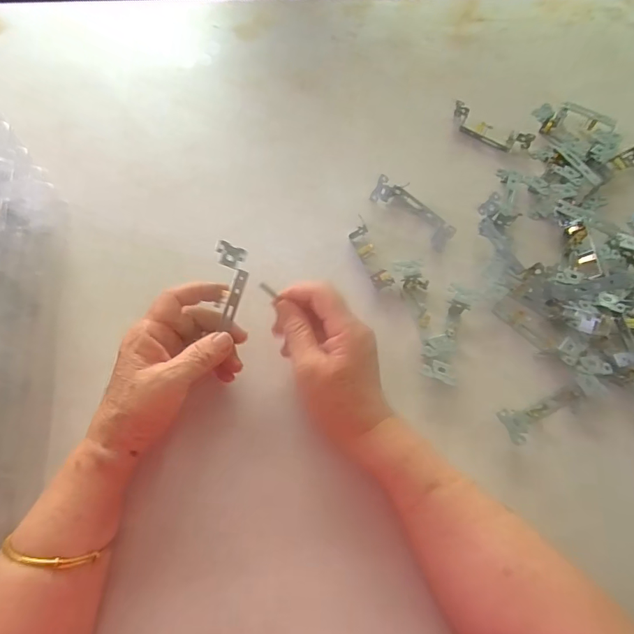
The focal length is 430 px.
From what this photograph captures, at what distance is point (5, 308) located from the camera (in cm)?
35.2

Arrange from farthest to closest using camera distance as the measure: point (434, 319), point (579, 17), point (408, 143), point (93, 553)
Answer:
point (579, 17) > point (408, 143) > point (434, 319) > point (93, 553)

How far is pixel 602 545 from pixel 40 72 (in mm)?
823

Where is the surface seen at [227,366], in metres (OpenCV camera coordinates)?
(-0.078, 0.044, 0.379)

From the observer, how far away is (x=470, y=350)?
1.420 ft

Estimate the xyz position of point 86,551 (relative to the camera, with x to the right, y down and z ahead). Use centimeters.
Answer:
(-16.2, 16.4, 30.3)

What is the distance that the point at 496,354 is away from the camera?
43.9cm

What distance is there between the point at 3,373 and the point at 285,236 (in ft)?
0.95

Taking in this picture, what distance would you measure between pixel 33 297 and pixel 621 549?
1.858ft

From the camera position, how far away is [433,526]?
31.4 cm

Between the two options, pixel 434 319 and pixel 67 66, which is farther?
pixel 67 66

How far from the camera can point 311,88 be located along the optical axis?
58.3 cm

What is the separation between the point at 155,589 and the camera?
332 millimetres

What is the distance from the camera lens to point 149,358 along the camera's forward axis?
13.11 inches

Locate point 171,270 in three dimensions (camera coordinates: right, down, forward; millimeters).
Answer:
(-156, -50, 464)

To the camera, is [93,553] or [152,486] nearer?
[93,553]

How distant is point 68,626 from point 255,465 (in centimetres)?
16.0

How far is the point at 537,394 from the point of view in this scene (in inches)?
16.74

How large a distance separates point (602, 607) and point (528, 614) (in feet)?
0.17

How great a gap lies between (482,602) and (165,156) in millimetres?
522

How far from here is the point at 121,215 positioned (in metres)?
0.48

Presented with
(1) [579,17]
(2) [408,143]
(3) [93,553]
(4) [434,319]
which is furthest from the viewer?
(1) [579,17]

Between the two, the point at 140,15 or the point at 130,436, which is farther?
the point at 140,15
